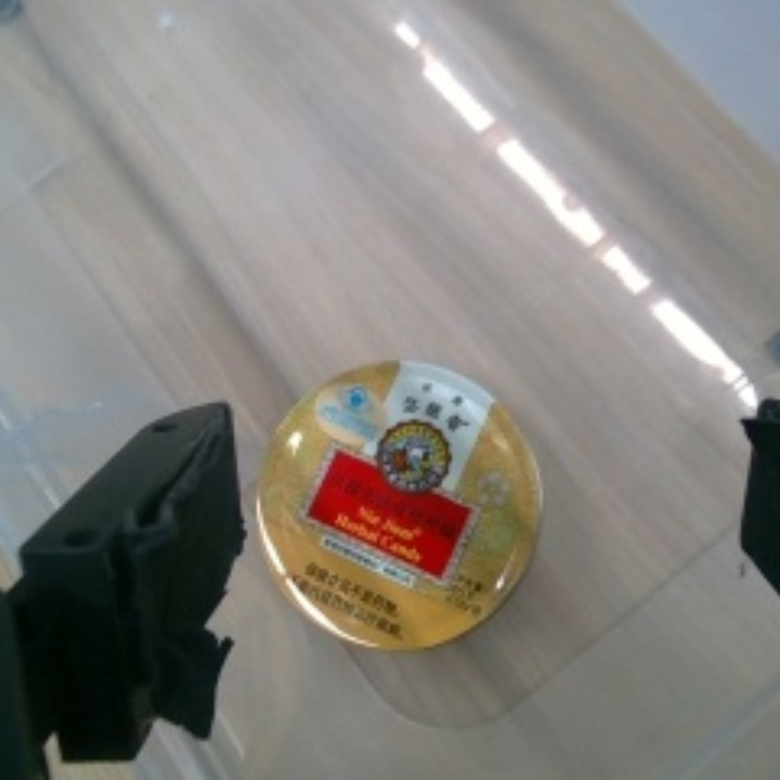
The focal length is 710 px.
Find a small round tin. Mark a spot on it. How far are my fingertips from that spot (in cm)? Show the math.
Where the fingertips would meet: at (487, 431), depth ≈ 11.2 cm
Small round tin: at (401, 489), depth ≈ 17.1 cm
Ahead = object depth - fingertip depth = 17.1 - 11.2 = 5.9 cm
Right of the fingertips ≈ -1.6 cm
Down from the fingertips ≈ 1.7 cm
Total distance = √(ahead² + right² + down²) = √(5.9² + (-1.6)² + 1.7²) = 6.3 cm
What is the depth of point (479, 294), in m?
0.207
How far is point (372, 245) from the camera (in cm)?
21.3
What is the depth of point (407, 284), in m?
0.209
